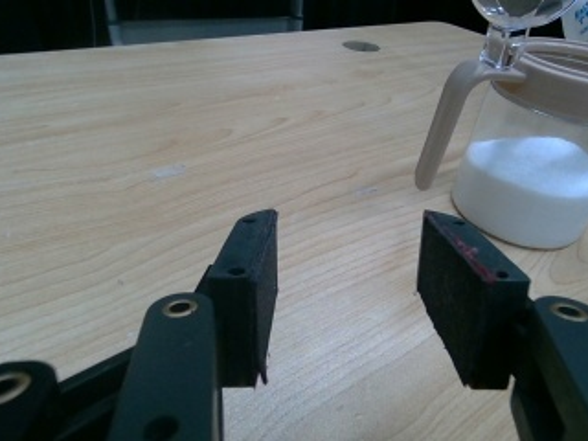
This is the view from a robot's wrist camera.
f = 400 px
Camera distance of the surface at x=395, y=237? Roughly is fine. It's roughly 22 centimeters from the lens.
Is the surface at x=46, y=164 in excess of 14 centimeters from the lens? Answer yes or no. Yes.
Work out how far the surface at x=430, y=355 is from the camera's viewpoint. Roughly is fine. I'd estimate 16 centimeters.
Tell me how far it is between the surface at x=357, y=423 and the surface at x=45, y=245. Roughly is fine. About 17 centimeters.
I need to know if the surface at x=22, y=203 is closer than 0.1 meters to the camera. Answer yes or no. No.
